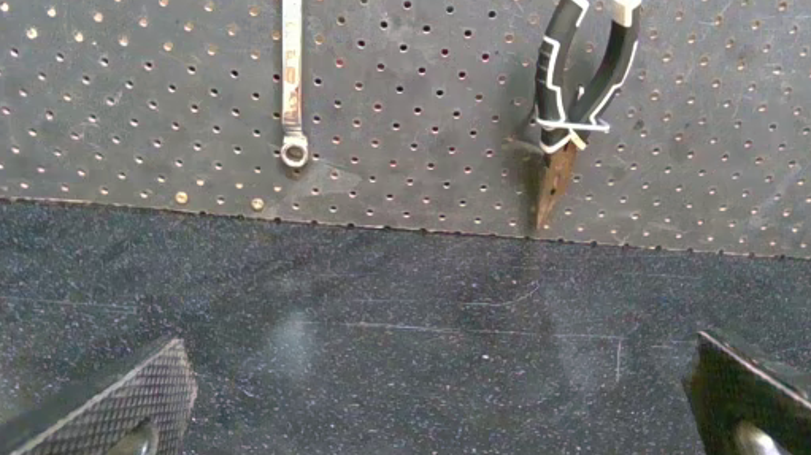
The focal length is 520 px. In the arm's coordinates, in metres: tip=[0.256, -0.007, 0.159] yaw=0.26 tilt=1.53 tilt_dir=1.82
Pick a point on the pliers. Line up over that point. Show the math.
Pliers: at (575, 97)
Going straight down, the gripper lands: below the picture
Error right in the picture ≈ 0.082 m
Error up in the picture ≈ 0.244 m
Picture right, in the arm's axes = (cos(yaw), sin(yaw)) = (cos(0.26), sin(0.26)) = (0.966, 0.257)
Picture up, in the arm's axes = (-sin(yaw), cos(yaw)) = (-0.257, 0.966)
Move = error right · picture right + error up · picture up = 0.082 · (0.966, 0.257) + 0.244 · (-0.257, 0.966) = (0.017, 0.257) m
Goal = tip + move = (0.256, -0.007) + (0.017, 0.257) = (0.273, 0.250) m
Length of the move = √(0.017² + 0.257²) = 0.258 m
Lined up before the move (within 0.02 m)? 0.258 ≥ 0.02, so no
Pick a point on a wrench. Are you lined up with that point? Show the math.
Wrench: at (294, 34)
Going straight down, the gripper lands: below the picture
Error right in the picture ≈ -0.094 m
Error up in the picture ≈ 0.240 m
Picture right, in the arm's axes = (cos(yaw), sin(yaw)) = (cos(0.26), sin(0.26)) = (0.966, 0.257)
Picture up, in the arm's axes = (-sin(yaw), cos(yaw)) = (-0.257, 0.966)
Move = error right · picture right + error up · picture up = -0.094 · (0.966, 0.257) + 0.240 · (-0.257, 0.966) = (-0.152, 0.208) m
Goal = tip + move = (0.256, -0.007) + (-0.152, 0.208) = (0.104, 0.201) m
Length of the move = √((-0.152)² + 0.208²) = 0.258 m
Lined up (within 0.02 m)? 0.258 ≥ 0.02, so no
